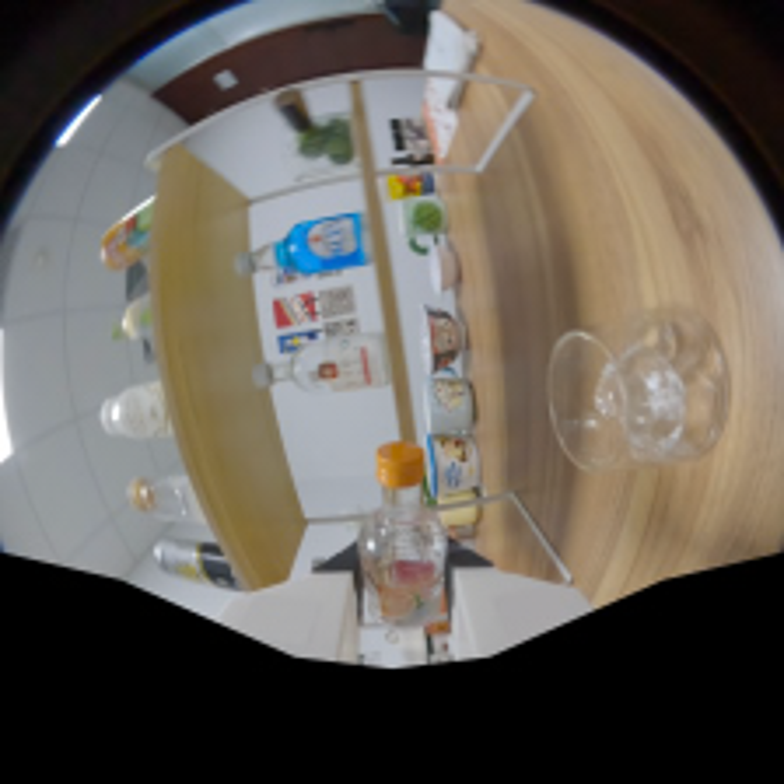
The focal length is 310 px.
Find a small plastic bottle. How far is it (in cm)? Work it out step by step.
Location: (348, 362)
Edges: (316, 339), (323, 391)
Size in pixels = sqrt((323 - 316)^2 + (391 - 339)^2) = 52 px
True size: about 3.6 cm
Distance = focal length * true size / size in pixels = 310 * 3.6 / 52 = 21.5 cm
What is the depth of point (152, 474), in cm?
158.7
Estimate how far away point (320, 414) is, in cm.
213.2
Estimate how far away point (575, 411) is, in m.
0.141
